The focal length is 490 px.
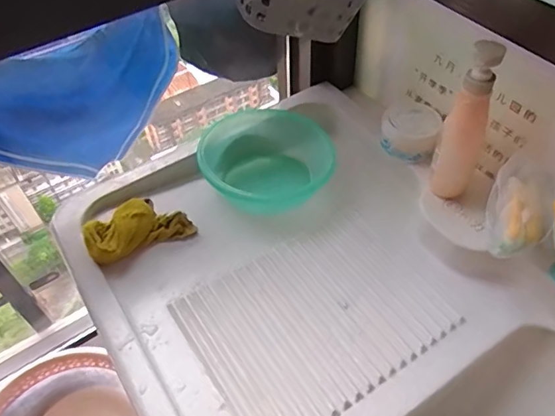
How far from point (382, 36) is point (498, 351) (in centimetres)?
54.4

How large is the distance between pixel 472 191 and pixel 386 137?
162 mm

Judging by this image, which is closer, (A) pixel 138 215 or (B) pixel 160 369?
(B) pixel 160 369

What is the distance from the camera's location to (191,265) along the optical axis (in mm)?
730

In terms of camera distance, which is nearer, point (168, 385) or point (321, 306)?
point (168, 385)

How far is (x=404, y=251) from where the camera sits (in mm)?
750

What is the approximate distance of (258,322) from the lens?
67.0 cm

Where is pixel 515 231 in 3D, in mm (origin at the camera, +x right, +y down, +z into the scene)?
(313, 31, 637)

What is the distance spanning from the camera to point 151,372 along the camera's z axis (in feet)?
2.007

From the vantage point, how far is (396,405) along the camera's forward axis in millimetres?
601

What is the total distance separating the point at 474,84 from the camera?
0.629m

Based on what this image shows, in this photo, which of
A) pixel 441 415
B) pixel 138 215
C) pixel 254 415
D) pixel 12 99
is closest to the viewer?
pixel 254 415

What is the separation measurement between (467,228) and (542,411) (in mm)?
279

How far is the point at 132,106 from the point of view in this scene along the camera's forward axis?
100.6 cm

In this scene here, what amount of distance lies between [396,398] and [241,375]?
197 millimetres

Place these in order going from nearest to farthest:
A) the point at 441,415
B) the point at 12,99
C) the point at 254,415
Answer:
the point at 254,415
the point at 441,415
the point at 12,99

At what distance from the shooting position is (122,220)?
0.724 m

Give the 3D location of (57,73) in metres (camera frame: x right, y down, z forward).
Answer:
(-0.400, -0.244, 0.889)

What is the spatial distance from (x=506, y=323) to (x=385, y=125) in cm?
35.9

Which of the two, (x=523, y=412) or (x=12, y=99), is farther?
(x=12, y=99)

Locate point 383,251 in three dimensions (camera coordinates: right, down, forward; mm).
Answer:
(165, 67, 754)

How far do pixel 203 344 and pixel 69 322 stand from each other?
2.249ft

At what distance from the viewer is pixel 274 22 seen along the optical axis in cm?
72.7
